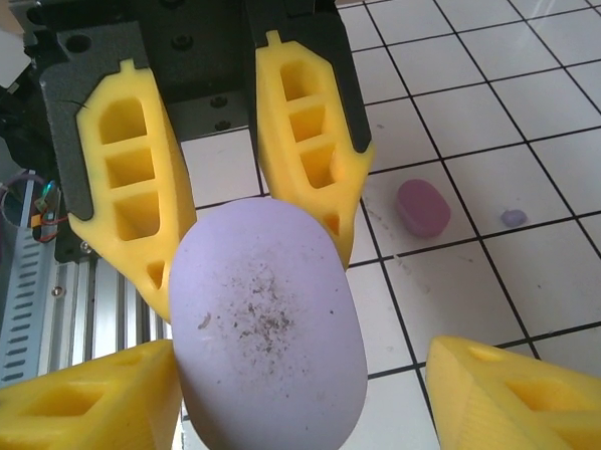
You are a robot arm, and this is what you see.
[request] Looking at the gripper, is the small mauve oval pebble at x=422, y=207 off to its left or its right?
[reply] The answer is right.
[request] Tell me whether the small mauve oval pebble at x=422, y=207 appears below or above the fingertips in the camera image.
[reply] In the camera image, the small mauve oval pebble at x=422, y=207 is above the fingertips.
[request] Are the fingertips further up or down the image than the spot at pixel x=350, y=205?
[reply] In the image, the fingertips appear further down.
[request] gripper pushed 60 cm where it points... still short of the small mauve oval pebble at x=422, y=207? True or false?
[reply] False
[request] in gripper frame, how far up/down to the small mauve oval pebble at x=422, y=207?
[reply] It's 9.2 cm down.
